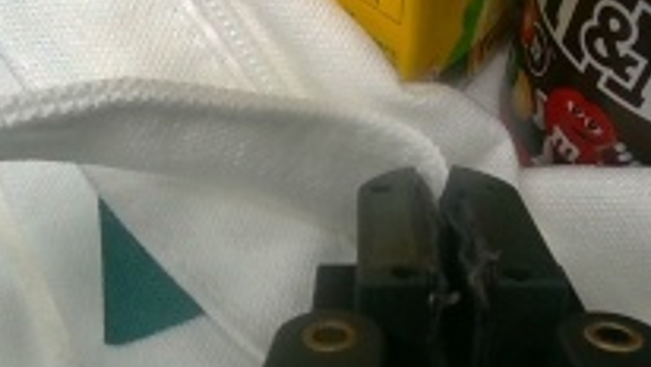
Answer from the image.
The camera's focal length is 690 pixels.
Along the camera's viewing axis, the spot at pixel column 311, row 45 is 0.108 m out.
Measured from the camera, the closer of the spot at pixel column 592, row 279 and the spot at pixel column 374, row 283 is the spot at pixel column 374, row 283.
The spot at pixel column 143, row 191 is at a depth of 0.089 m.
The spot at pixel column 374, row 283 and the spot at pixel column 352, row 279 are 0.011 m apart.
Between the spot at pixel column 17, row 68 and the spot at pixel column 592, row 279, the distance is 0.084 m.
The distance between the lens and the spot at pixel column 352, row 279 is 0.083 m.
